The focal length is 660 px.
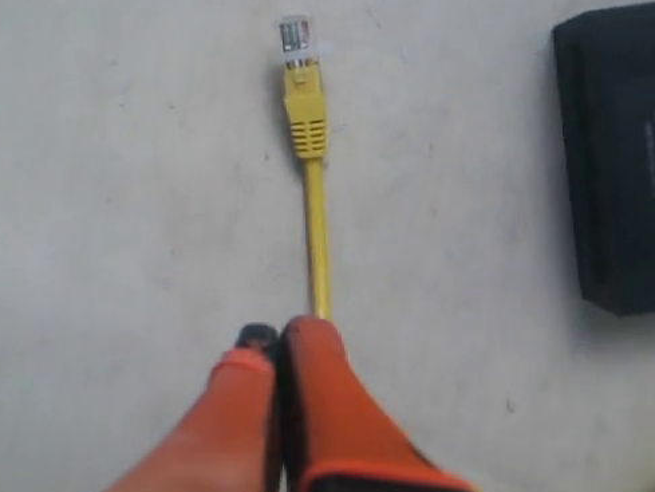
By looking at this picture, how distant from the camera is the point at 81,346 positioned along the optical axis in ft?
0.676

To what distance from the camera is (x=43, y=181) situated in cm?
19.9

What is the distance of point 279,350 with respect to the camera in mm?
107

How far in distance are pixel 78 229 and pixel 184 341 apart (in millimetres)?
48

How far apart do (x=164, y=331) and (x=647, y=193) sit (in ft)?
0.475

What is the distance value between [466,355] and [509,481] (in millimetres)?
42

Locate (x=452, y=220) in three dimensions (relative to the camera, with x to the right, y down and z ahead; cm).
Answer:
(3.8, -0.8, 20.7)

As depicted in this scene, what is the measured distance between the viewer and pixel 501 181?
20.6 centimetres

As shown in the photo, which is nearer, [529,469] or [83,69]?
[83,69]

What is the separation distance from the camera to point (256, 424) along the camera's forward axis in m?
0.084

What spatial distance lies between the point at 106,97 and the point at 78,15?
0.085 ft

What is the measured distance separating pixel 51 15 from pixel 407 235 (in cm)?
12.8

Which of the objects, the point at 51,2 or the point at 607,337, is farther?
the point at 607,337

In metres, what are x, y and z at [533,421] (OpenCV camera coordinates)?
(0.064, 0.054, 0.216)

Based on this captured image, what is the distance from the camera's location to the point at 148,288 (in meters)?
0.205

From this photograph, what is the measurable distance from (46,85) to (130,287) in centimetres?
6.7

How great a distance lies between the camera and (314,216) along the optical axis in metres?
0.203

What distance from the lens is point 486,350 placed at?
0.212 meters

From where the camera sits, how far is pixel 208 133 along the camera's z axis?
200mm

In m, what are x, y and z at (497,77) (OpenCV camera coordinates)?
(0.052, -0.052, 0.202)
